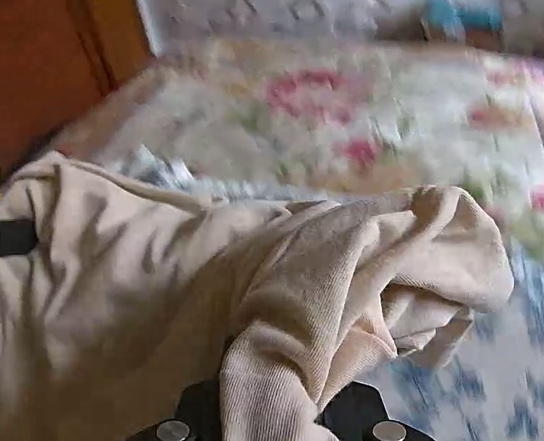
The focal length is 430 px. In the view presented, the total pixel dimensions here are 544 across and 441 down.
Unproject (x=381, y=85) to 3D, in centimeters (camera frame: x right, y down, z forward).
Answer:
(27.5, -34.5, 104.1)

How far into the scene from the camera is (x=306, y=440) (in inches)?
3.02

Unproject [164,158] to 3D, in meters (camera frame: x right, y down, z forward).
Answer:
(-0.232, -0.135, 0.916)

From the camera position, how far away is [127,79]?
1230 millimetres

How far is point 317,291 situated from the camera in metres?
0.102

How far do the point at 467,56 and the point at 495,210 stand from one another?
0.681 meters

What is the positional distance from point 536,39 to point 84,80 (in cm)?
169.2

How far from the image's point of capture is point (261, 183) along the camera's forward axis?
0.798 m

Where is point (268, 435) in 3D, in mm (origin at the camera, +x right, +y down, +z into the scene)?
(-1, 42, 78)

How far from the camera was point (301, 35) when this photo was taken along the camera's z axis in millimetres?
1862

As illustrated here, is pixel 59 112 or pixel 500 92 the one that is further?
pixel 59 112

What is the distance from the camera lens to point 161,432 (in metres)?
0.080

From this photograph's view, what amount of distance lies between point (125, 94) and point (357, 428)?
1.221m

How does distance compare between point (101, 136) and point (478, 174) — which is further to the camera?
point (101, 136)

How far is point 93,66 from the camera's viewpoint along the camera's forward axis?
125.1 centimetres

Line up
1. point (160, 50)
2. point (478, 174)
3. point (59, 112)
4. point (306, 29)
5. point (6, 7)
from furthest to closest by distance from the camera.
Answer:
point (160, 50) → point (306, 29) → point (59, 112) → point (6, 7) → point (478, 174)

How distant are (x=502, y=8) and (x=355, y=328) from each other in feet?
5.967

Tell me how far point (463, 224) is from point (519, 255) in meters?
0.534

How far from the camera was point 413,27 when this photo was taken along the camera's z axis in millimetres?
1649

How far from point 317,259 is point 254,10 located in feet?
6.569

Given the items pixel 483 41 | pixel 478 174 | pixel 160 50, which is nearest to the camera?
pixel 478 174

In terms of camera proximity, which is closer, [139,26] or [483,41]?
[483,41]

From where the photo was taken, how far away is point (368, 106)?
3.167ft
